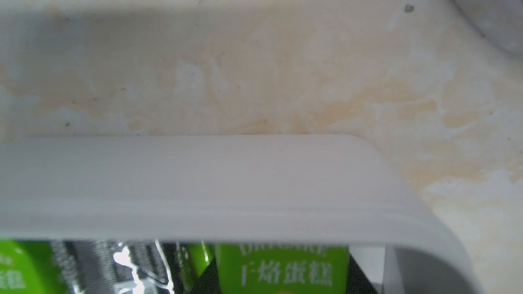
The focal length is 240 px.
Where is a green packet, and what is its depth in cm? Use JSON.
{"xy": [282, 281], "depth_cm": 7.1}
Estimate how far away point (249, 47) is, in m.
0.09
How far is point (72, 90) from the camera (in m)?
0.10
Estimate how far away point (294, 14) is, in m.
0.09
